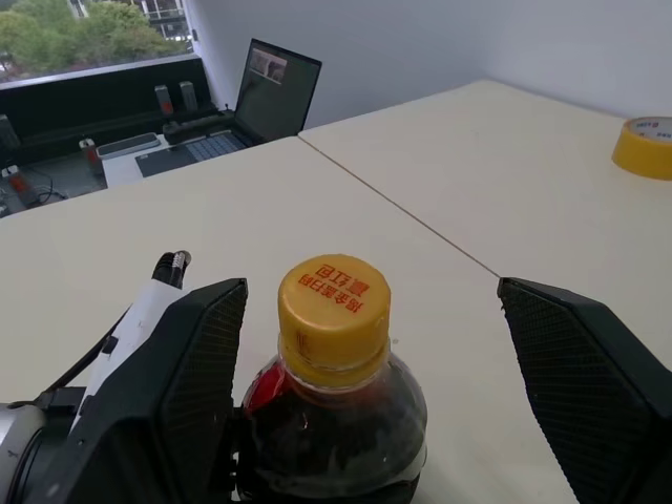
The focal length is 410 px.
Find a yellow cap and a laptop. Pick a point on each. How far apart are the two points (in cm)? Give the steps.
Yellow cap: at (334, 296), depth ≈ 9.3 cm
Laptop: at (278, 83), depth ≈ 85.1 cm
Gap across the image ≈ 39.4 cm
Depth gap = 85.1 - 9.3 = 75.8 cm
Straight-line distance = sqrt(gap across the image^2 + depth gap^2) = sqrt(39.4^2 + 75.8^2) = 85.4 cm
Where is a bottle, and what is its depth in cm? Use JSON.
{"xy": [334, 410], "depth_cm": 10.8}
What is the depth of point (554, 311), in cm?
8.0
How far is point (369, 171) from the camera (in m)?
0.499
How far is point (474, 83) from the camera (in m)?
0.730
